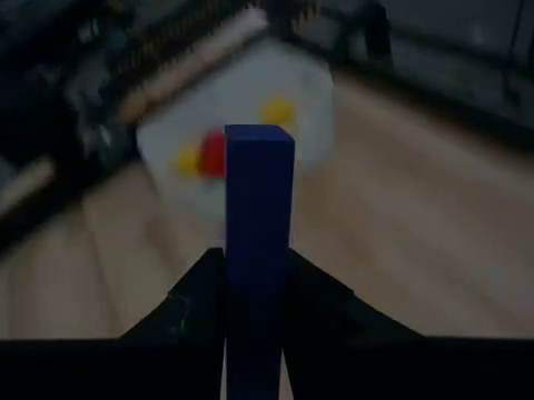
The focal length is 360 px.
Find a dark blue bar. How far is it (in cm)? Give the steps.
Location: (259, 143)
Opposite edges: (227, 262), (285, 262)
Size in the image = 285 - 227 = 58 px
Actual size ≈ 1.3 cm
Distance = focal length * actual size / size in the image = 360 * 1.3 / 58 = 8.1 cm
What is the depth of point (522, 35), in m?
1.44
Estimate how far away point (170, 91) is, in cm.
60.4
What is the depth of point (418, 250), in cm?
29.2
